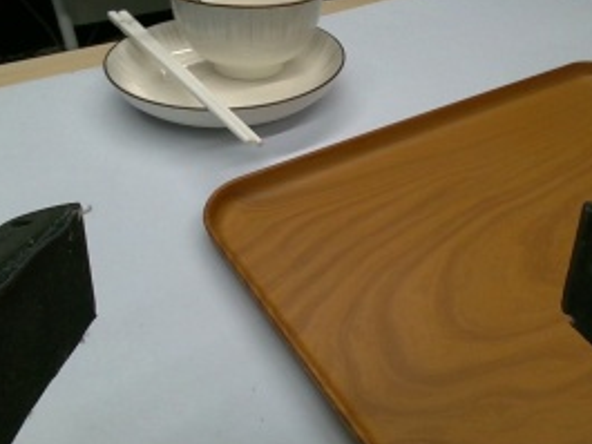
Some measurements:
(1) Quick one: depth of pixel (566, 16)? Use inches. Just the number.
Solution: 21.2
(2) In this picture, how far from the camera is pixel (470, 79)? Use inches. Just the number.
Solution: 16.1
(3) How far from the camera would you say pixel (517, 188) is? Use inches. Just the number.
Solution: 11.5
